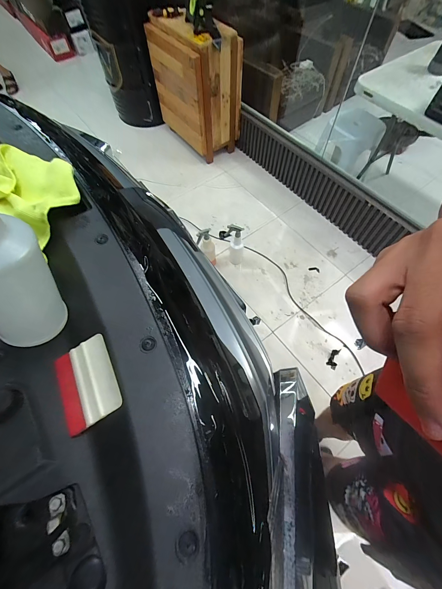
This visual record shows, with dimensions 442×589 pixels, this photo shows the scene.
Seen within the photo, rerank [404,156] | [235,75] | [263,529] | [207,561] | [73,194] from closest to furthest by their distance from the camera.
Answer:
1. [207,561]
2. [263,529]
3. [73,194]
4. [235,75]
5. [404,156]

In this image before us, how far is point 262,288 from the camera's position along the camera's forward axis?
1.563 meters

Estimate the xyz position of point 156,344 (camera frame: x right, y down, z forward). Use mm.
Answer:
(-84, 65, 340)

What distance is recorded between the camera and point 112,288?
37.5 cm

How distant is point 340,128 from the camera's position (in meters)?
1.599

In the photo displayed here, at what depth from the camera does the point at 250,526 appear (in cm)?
25.8

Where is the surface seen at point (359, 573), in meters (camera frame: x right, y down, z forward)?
(0.532, 1.071, 0.996)

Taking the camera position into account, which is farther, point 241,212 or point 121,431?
point 241,212

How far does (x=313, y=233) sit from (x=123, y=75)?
191.7cm

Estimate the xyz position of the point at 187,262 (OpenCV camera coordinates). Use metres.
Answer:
(-0.067, -0.064, 0.510)

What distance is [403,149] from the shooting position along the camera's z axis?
202.7 cm

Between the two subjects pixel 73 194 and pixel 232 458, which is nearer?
pixel 232 458

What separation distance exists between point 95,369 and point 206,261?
1.139 ft

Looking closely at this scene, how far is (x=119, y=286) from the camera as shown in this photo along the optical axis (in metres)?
0.375

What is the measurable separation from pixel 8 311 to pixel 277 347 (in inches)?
49.39

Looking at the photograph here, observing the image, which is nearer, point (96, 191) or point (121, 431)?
point (121, 431)

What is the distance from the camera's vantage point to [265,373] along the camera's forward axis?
450mm

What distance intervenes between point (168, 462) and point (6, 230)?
0.938 ft

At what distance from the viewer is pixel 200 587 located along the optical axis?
0.221 meters

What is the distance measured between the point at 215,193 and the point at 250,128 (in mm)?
478

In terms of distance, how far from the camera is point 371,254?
1635mm

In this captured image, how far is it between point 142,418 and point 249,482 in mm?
136

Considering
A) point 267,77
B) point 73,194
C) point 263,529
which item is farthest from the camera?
point 267,77
